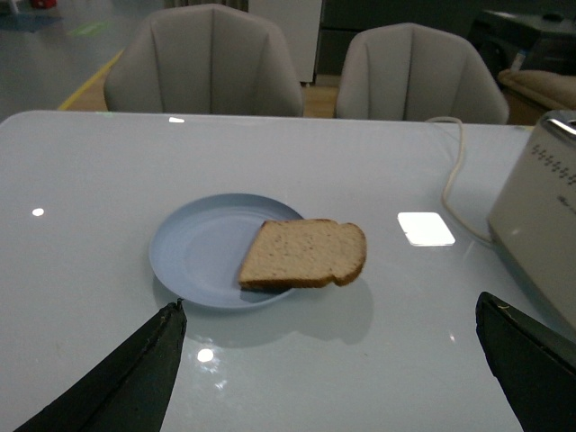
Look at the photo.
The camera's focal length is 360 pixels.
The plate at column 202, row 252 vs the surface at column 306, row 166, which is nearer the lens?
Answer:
the plate at column 202, row 252
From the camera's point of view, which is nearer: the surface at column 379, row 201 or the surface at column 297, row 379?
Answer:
the surface at column 297, row 379
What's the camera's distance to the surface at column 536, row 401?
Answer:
79 millimeters
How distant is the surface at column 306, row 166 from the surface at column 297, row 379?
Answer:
395 millimeters
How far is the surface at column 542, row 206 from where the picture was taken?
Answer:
415 millimeters
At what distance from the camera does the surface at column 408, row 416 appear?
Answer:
318 millimeters
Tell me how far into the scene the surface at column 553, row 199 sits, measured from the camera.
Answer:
400 millimeters
